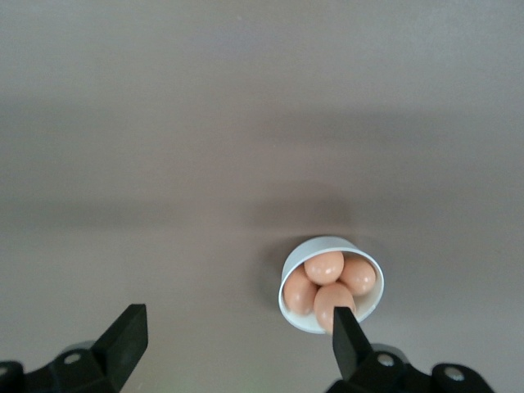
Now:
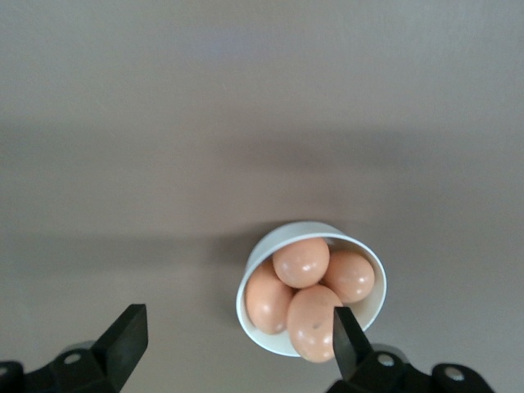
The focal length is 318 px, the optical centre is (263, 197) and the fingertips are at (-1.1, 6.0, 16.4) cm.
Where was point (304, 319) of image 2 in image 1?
[326, 306]
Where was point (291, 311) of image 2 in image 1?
[316, 300]
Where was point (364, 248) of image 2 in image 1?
[369, 258]
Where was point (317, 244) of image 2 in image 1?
[336, 255]
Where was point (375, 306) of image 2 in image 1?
[375, 299]
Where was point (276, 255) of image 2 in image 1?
[307, 262]
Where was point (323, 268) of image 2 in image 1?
[339, 271]
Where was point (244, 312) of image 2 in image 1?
[282, 300]
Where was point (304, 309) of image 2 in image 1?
[326, 299]
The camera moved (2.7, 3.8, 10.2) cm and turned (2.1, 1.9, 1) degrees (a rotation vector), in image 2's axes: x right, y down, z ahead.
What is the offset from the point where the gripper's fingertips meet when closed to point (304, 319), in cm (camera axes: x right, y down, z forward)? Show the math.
In image 1: (326, 306)
Lens distortion: small, but the shift is too small to rely on once the turn is undone
Estimated depth ≈ 21.1 cm
Right of the camera = (x - centre x) * depth / focal length = (304 - 263) * 21.1 / 318 = 2.7 cm
Down from the camera = (y - centre y) * depth / focal length = (319 - 197) * 21.1 / 318 = 8.1 cm
From the fingertips = (right, down, depth) - fingertips = (2.7, 8.1, 21.1) - (-1.1, 6.0, 16.4) = (3.8, 2.1, 4.7) cm
Between the fingers? no
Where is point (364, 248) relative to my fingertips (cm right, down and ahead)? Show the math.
In image 1: (369, 258)
Lens distortion: small
Without the rotation = (369, 258) rotated by (-2.1, -1.9, -1) degrees = (359, 268)
Shift in y = 268 - 248 = 20 px
Pixels from centre = 268 - 197 = 71 px
Depth = (focal length * move down - pixels from centre * move ahead) / shift = (318 * 3.8 - 71 * 10.2) / 20 = (1208.4 - 724.2) / 20 = 484.2 / 20 = 24.2 cm
Right of the camera = (x - centre x) * depth / focal length = (364 - 263) * 24.2 / 318 = 7.7 cm
Down from the camera = (y - centre y) * depth / focal length = (248 - 197) * 24.2 / 318 = 3.9 cm
From the fingertips = (right, down, depth) - fingertips = (7.7, 3.9, 24.2) - (-1.1, 6.0, 16.4) = (8.8, -2.1, 7.8) cm
Between the fingers? no
